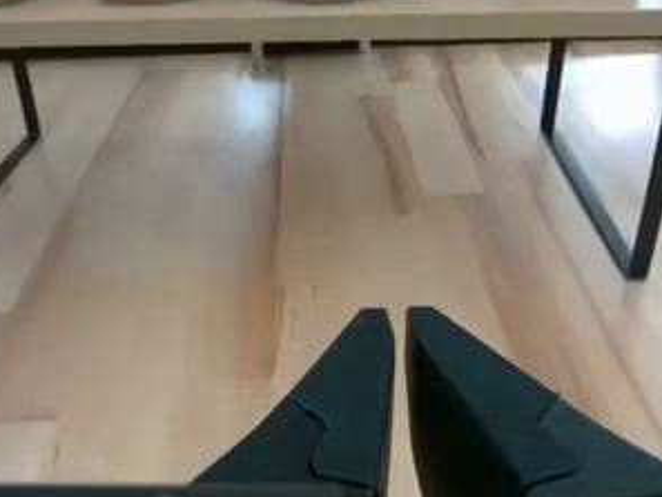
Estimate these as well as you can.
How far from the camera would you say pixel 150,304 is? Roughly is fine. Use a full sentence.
Pixel 150,304 lies at roughly 38 cm from the camera.
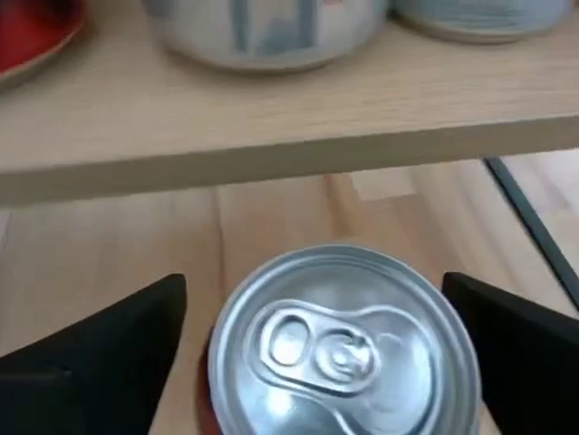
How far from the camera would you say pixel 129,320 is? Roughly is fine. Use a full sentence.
Pixel 129,320 lies at roughly 7 cm from the camera.
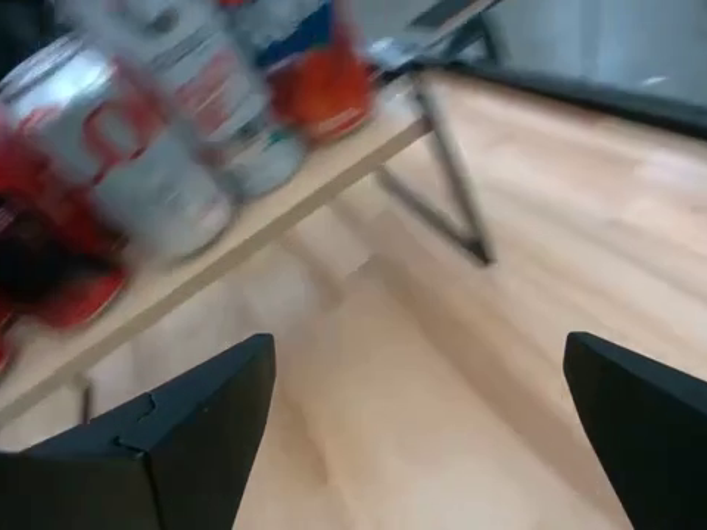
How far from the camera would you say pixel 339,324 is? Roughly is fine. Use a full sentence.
Pixel 339,324 lies at roughly 43 cm from the camera.
